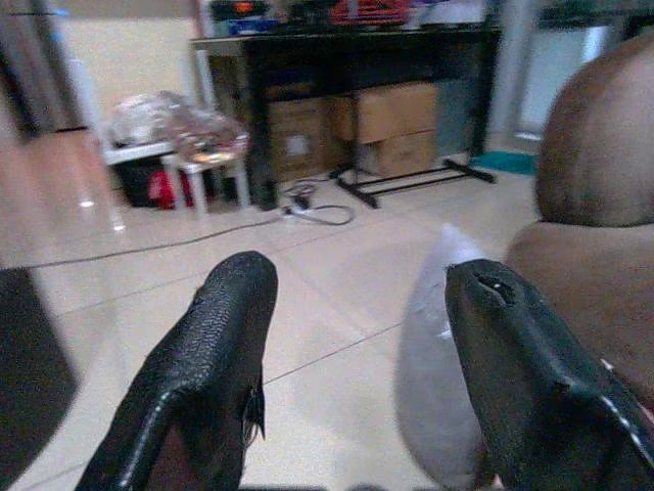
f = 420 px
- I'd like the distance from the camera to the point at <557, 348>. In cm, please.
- ~6.3 cm.
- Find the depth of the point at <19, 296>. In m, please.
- ~0.810 m.
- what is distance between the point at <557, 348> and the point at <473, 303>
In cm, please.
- ~2.1 cm.
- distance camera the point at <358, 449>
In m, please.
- ~0.778 m.
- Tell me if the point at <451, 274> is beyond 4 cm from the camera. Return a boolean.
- True
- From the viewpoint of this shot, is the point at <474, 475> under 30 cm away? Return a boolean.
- False
